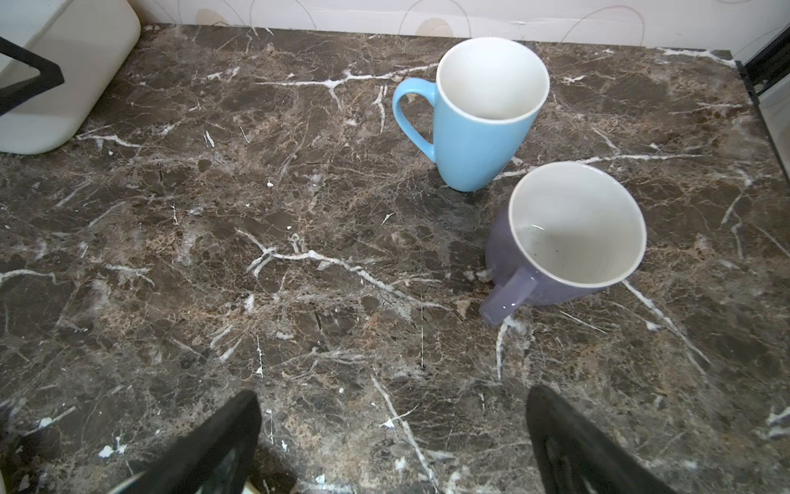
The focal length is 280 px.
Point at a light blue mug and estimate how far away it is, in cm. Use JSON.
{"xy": [486, 95], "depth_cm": 24.2}
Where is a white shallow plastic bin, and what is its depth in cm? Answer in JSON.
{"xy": [83, 35], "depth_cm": 33.6}
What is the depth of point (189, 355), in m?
0.244
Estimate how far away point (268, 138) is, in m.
0.326
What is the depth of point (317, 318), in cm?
25.1
